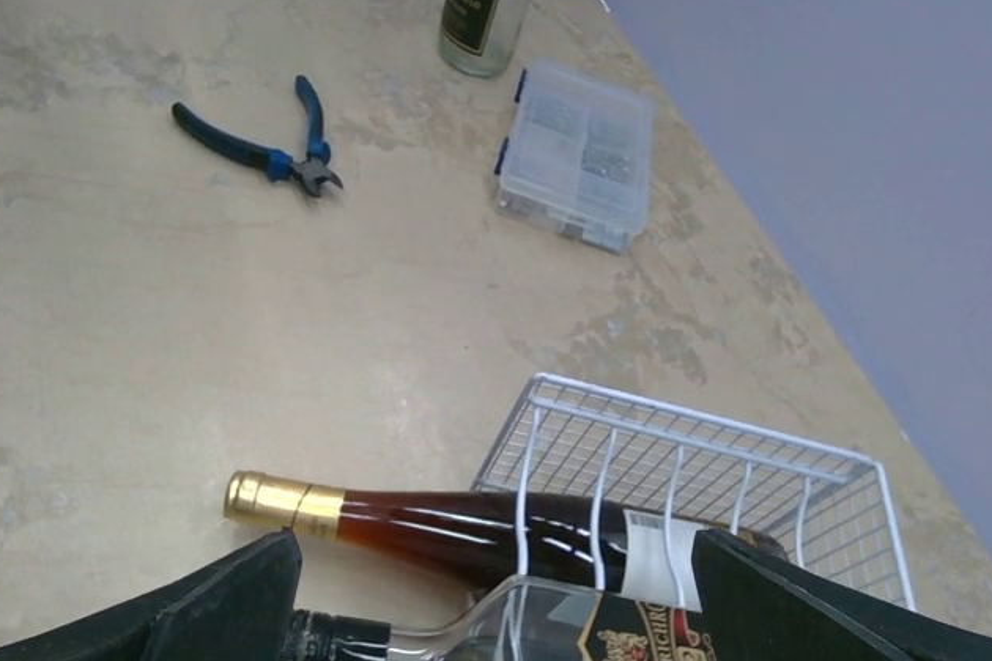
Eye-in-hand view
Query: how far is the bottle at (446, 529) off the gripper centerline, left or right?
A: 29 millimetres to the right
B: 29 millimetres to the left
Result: B
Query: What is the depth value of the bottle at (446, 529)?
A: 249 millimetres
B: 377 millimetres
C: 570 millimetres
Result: B
